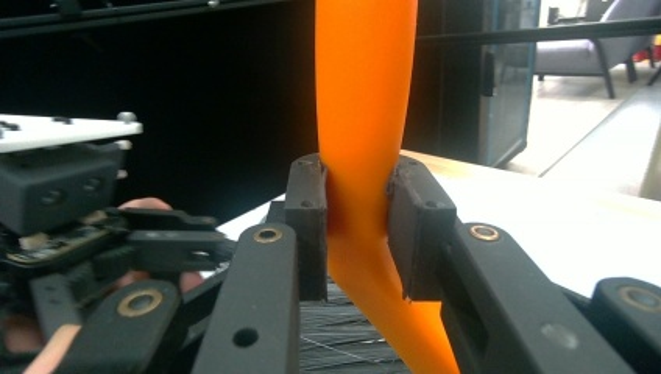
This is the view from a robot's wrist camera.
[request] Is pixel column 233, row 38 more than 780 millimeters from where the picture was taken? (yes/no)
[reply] Yes.
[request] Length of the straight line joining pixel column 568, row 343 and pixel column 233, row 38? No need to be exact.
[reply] 1245 millimeters.
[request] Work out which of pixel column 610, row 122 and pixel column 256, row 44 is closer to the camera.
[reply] Pixel column 256, row 44.
